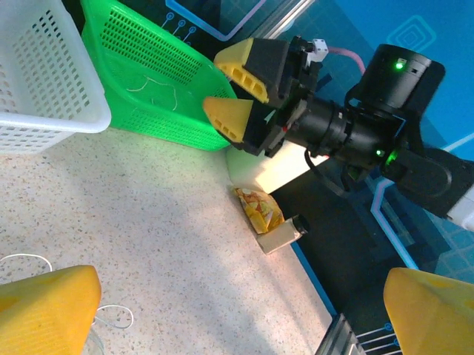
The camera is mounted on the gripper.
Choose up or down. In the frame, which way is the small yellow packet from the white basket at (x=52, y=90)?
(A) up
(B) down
B

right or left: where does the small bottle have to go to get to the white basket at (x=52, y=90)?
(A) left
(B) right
A

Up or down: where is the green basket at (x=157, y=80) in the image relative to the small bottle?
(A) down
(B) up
B

